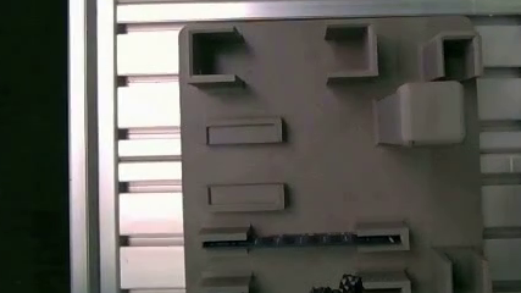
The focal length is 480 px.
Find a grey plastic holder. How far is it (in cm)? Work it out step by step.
Location: (304, 82)
Opposite edges: (182, 167), (478, 157)
Span in the image = √((478 - 182)² + (167 - 157)²) = 296 px
Physical span ≈ 21.7 cm
Distance = focal length · physical span / span in the image = 480 · 21.7 / 296 = 35.2 cm
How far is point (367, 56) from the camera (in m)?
0.323
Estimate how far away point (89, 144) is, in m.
0.362
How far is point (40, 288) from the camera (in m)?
1.139
